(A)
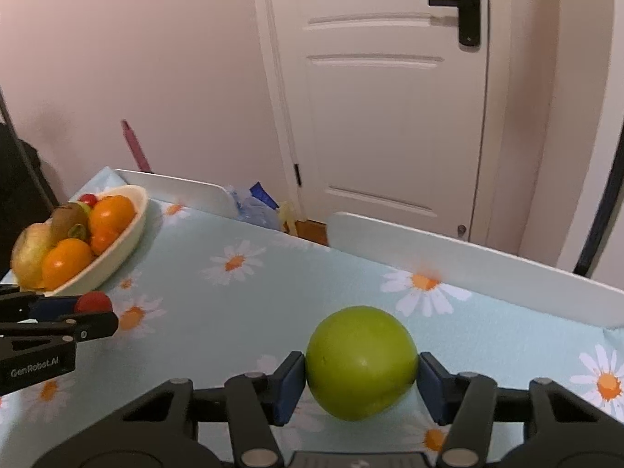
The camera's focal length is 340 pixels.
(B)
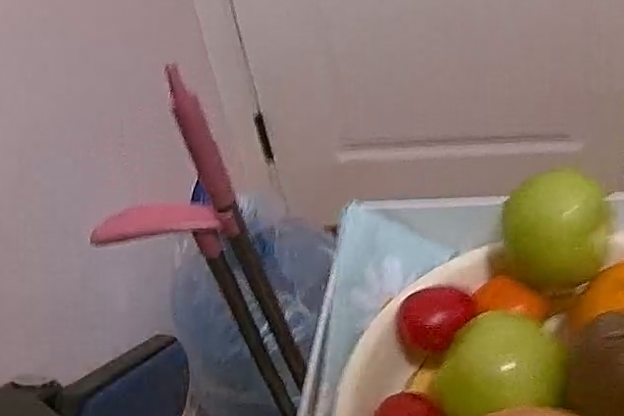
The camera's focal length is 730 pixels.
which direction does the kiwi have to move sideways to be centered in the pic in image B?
Left.
